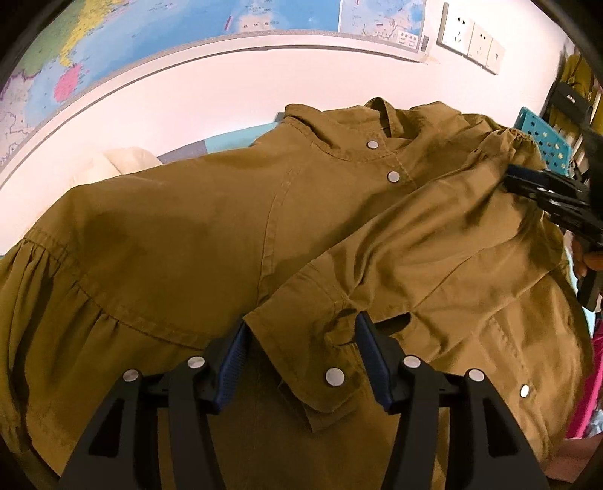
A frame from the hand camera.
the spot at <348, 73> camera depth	23.3 cm
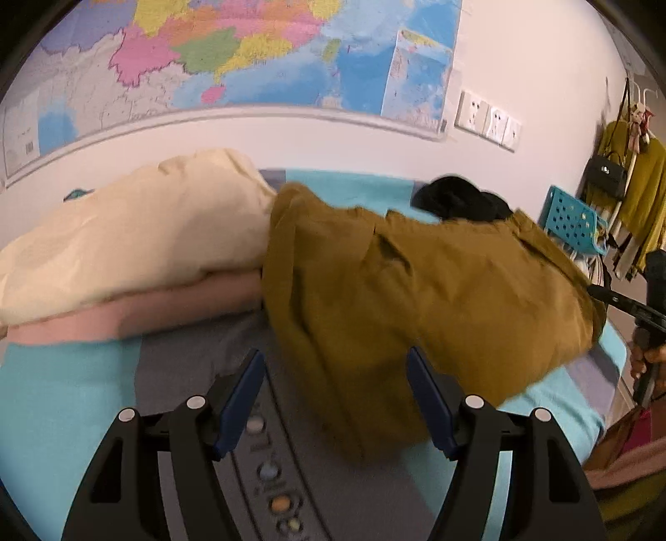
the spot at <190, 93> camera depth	25.6 cm
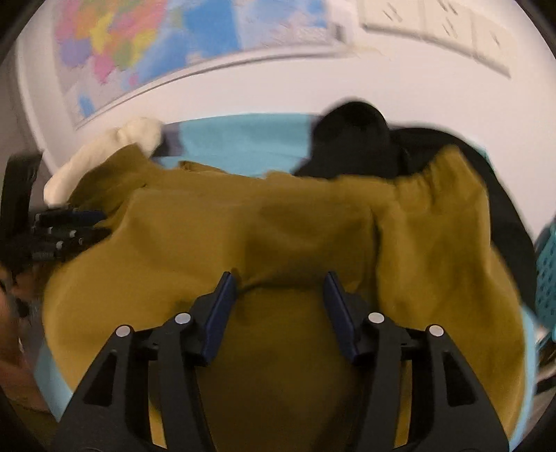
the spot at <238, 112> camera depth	32.0 cm
